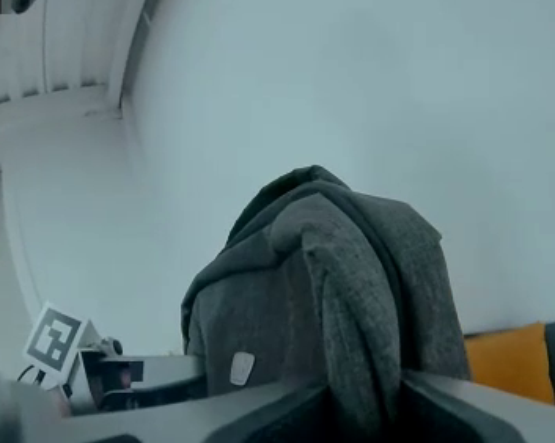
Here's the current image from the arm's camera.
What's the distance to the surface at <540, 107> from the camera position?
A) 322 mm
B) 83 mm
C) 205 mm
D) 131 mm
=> C)
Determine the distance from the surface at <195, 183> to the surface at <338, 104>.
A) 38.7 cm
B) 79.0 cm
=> B)
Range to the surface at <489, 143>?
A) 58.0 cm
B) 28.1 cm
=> B)
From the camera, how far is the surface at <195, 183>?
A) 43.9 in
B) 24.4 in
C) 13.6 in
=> A)
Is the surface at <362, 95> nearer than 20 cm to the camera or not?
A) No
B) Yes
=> A)
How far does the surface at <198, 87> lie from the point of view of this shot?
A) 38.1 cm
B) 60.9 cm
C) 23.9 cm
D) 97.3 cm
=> D)
